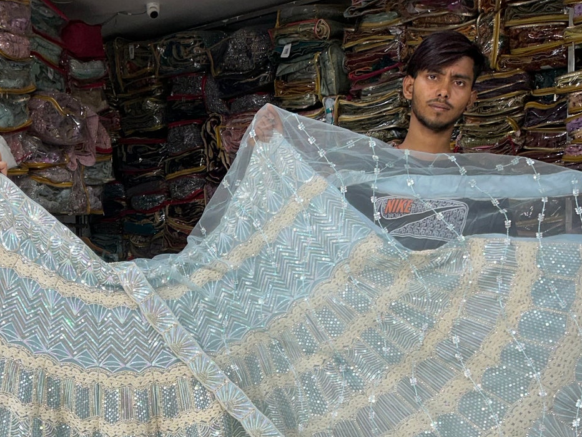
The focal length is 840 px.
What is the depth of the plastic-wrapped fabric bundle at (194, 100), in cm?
498.8
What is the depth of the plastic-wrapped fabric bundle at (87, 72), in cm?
458.6
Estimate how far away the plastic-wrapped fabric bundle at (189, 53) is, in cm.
494.1
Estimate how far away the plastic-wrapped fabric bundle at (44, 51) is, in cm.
426.2
